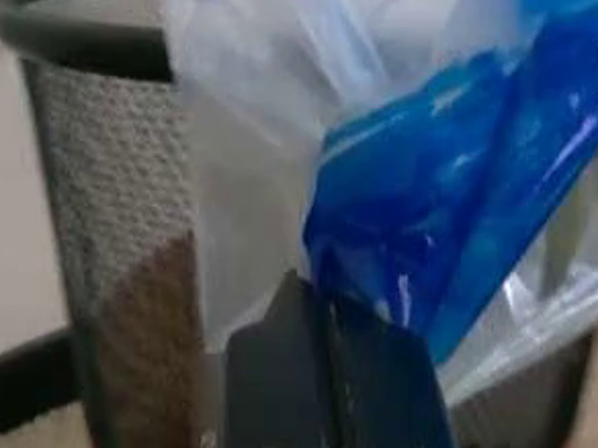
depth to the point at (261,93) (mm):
124
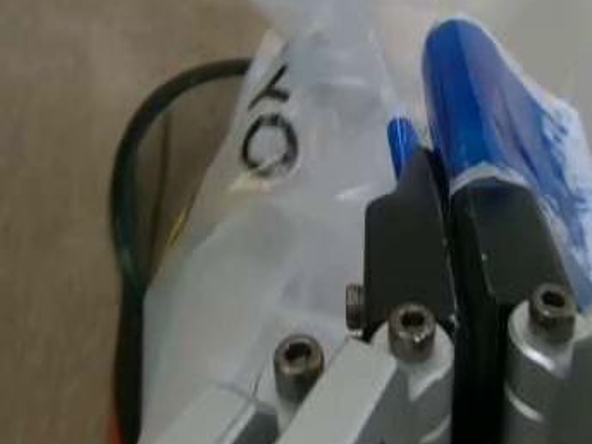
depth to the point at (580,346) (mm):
77
